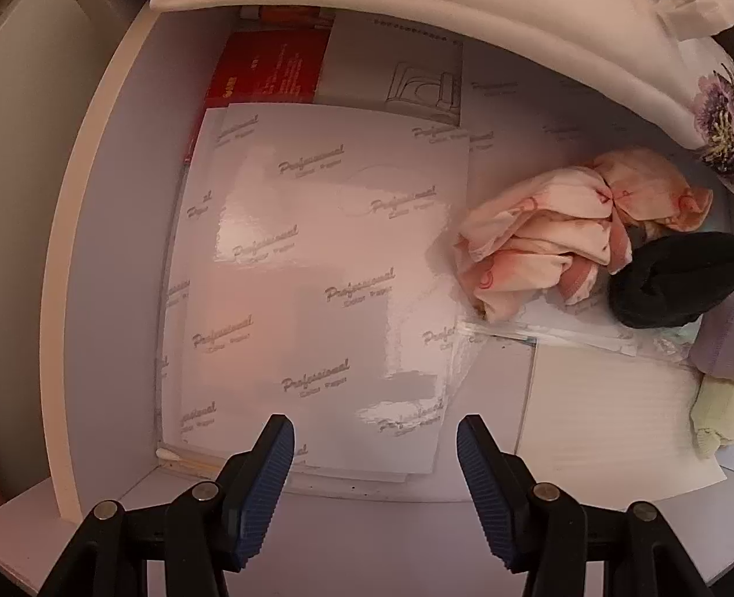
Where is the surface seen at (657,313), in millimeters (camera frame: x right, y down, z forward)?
(204, 7, 188)

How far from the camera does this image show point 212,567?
0.05 m

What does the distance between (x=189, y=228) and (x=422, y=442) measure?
21.3cm

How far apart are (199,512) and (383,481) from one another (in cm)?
18.4

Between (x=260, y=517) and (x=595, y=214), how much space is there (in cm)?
23.2

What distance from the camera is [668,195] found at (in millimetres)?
198

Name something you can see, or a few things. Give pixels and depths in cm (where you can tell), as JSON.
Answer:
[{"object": "black sock", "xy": [678, 281], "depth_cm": 18.0}, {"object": "crumpled pink patterned cloth", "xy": [561, 233], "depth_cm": 18.7}, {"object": "red box", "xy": [266, 65]}]

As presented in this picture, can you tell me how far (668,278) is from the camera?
0.18 meters

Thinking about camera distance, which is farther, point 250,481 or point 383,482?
point 383,482

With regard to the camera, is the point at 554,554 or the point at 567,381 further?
the point at 567,381

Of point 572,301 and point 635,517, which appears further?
point 572,301

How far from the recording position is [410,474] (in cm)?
22.2

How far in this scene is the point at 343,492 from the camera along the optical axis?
0.716 ft

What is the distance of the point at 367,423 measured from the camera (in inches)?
8.65

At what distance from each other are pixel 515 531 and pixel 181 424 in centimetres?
22.3

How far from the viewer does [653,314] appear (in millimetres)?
191

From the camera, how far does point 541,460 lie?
8.95 inches

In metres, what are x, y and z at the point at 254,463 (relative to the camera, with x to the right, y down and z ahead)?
(-0.030, 0.043, 0.082)
